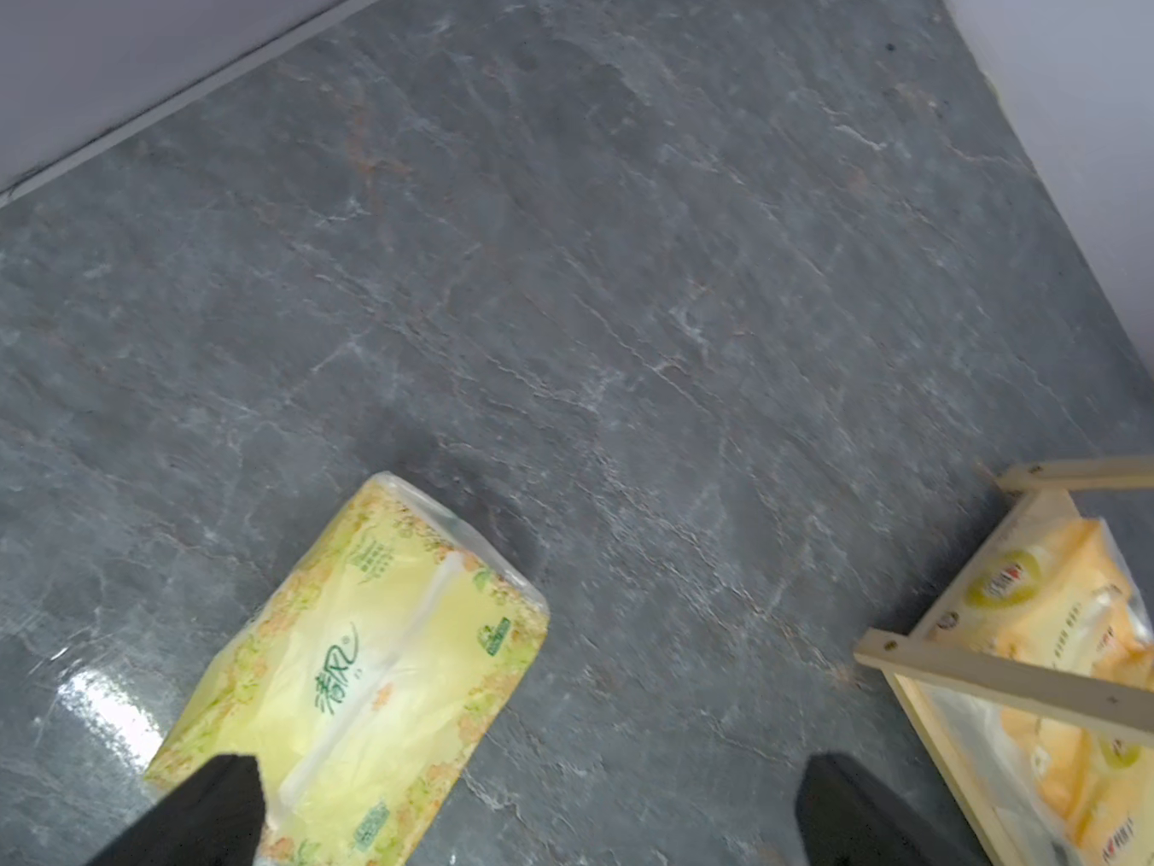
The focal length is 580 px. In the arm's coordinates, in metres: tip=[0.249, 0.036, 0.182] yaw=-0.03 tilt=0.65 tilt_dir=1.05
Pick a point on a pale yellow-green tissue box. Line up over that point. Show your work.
Pale yellow-green tissue box: at (367, 677)
Where the gripper would land: (401, 633)
Error right in the image ≈ -0.012 m
Error up in the image ≈ -0.015 m
Image right, in the arm's axes = (cos(yaw), sin(yaw)) = (cos(-0.03), sin(-0.03)) = (1.000, -0.030)
Image up, in the arm's axes = (-sin(yaw), cos(yaw)) = (0.030, 1.000)
Move = error right · image right + error up · image up = -0.012 · (1.000, -0.030) + (-0.015) · (0.030, 1.000) = (-0.012, -0.015) m
Target = tip + move = (0.249, 0.036) + (-0.012, -0.015) = (0.237, 0.021) m
Distance to move = √((-0.012)² + (-0.015)²) = 0.019 m
Lined up before moving (within 0.02 m)? 0.019 < 0.02, so yes
